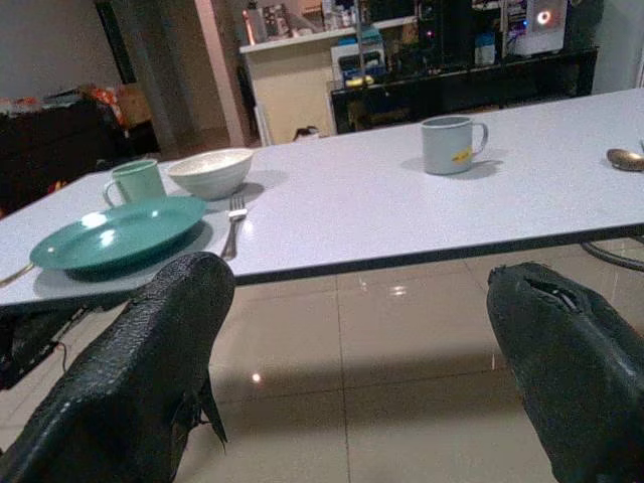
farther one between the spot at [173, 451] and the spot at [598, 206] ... The spot at [598, 206]
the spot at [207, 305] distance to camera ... 0.088 meters
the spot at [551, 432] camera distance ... 0.075 meters
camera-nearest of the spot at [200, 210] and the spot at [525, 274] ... The spot at [525, 274]
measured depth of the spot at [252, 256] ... 0.502 meters
